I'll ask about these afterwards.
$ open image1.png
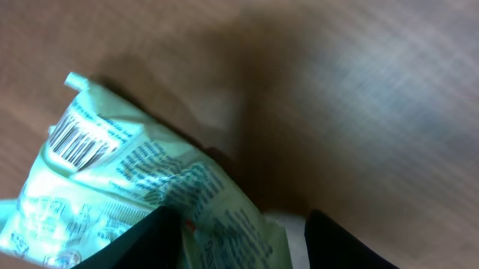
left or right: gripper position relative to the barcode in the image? Right.
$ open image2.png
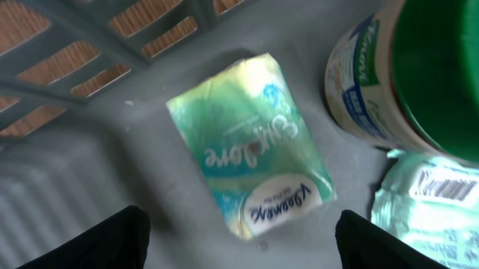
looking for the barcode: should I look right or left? Right.
